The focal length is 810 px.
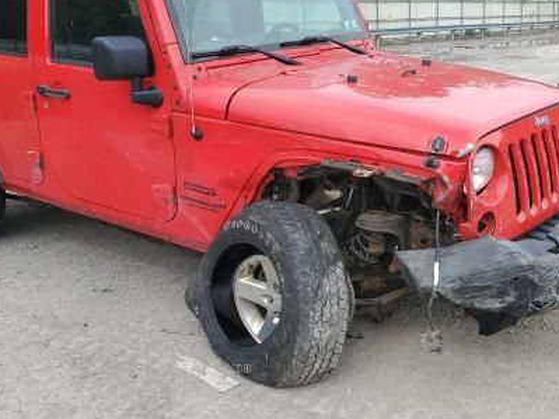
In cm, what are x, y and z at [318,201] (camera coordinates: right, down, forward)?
(19, -4, 400)

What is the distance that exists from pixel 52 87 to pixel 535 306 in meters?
3.02

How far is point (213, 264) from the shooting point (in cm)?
395

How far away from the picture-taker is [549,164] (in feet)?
12.8

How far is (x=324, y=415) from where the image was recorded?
3511mm

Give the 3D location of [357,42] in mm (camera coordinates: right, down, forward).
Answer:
(494, -1050, 5049)

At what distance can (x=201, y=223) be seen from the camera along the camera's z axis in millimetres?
4216

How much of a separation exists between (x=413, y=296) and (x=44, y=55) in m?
2.59

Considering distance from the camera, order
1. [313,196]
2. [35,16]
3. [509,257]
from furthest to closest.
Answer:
[35,16] > [313,196] > [509,257]

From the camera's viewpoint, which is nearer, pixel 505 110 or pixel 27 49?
pixel 505 110

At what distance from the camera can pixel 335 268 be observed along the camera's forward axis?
11.7 ft

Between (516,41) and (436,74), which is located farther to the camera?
(516,41)

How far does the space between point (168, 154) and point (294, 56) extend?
93 cm

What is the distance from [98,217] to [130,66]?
1.20 metres

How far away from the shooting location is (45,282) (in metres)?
5.12

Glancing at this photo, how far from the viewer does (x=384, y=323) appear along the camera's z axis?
4.44 meters

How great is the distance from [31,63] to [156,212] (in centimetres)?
132

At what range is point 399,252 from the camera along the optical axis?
10.9 feet

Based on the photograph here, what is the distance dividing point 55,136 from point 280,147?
1771 millimetres

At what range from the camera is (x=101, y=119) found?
4509mm

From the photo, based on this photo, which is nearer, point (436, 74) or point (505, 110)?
point (505, 110)

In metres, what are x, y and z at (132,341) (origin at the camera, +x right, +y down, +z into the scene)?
(-0.78, 0.70, 4.28)

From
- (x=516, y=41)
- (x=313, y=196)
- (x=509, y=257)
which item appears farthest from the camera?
(x=516, y=41)
